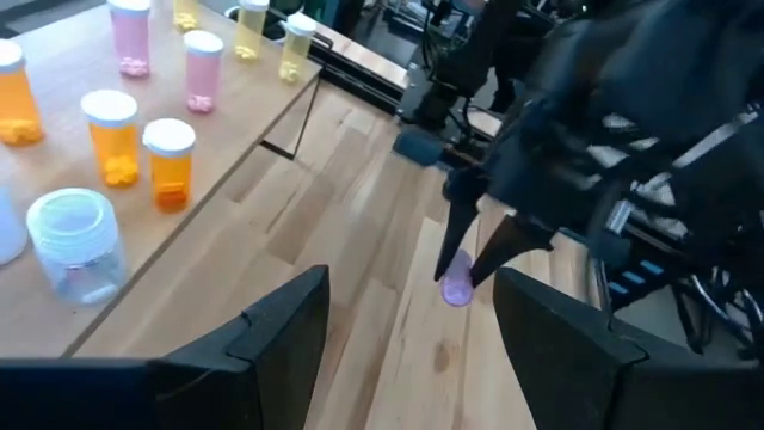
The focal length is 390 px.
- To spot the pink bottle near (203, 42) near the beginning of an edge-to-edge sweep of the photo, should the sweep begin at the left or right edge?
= left
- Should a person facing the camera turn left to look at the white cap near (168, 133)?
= no
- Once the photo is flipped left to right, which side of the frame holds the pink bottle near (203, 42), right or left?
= right
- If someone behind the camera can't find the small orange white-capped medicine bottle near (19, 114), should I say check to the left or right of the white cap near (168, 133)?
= left
